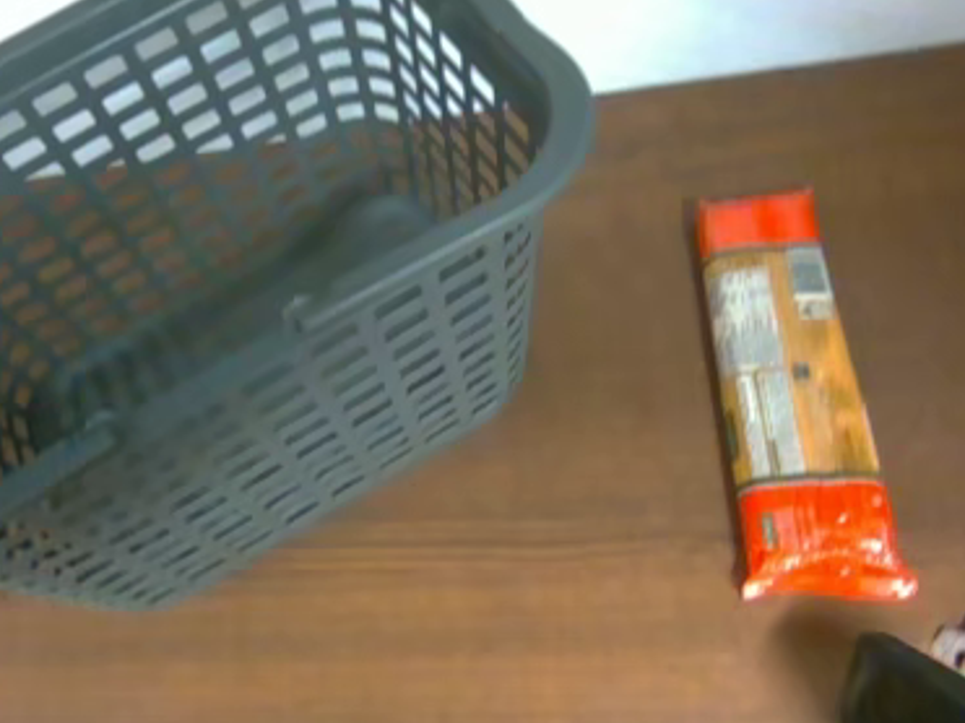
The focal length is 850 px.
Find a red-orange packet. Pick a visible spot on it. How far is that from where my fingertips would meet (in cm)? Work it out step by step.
Where the fingertips would meet: at (409, 679), depth ≈ 9.5 cm
Red-orange packet: at (820, 542), depth ≈ 51.7 cm
Ahead = object depth - fingertip depth = 51.7 - 9.5 = 42.2 cm
Right of the fingertips ≈ 25.2 cm
Down from the fingertips ≈ 7.1 cm
Straight-line distance = √(ahead² + right² + down²) = √(42.2² + 25.2² + 7.1²) = 49.7 cm
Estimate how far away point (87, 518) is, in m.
0.412
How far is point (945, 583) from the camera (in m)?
0.518
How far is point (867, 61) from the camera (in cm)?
72.2
